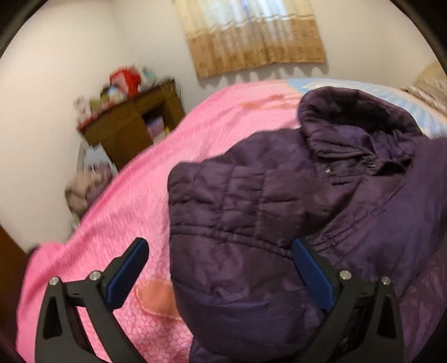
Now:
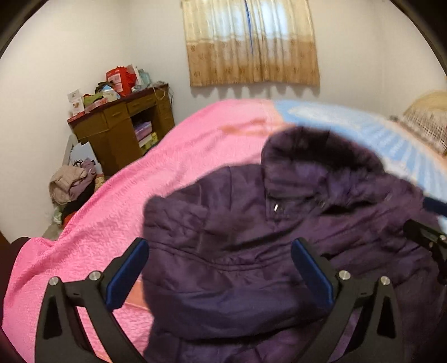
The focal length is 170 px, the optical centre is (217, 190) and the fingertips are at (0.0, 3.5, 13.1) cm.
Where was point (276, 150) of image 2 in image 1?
[313, 110]
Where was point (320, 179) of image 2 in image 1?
[362, 139]
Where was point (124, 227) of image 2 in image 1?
[143, 216]
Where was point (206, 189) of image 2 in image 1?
[241, 157]
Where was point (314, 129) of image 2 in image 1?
[342, 90]
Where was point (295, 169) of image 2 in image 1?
[335, 129]
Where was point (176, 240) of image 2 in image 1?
[223, 218]
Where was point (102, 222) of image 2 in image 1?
[116, 213]
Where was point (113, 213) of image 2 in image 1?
[129, 202]
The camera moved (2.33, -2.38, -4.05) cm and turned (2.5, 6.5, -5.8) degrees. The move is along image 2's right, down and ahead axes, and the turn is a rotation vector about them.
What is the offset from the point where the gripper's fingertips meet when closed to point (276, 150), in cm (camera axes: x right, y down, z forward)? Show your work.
In image 1: (313, 110)
Lens distortion: too large to triangulate
Depth ≈ 24.9 cm
Right of the camera ≈ 9.2 cm
Down from the camera ≈ -6.2 cm
Offset = (right, down, depth) − fingertips = (9.2, -6.2, 24.9) − (0.0, 3.5, 13.1) = (9.2, -9.7, 11.8) cm
Between the fingers? no
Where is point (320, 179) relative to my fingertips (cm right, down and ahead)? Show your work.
In image 1: (362, 139)
Lens distortion: too large to triangulate
Depth ≈ 20.8 cm
Right of the camera ≈ 14.5 cm
Down from the camera ≈ -1.6 cm
Offset = (right, down, depth) − fingertips = (14.5, -1.6, 20.8) − (0.0, 3.5, 13.1) = (14.5, -5.1, 7.7) cm
Between the fingers? no
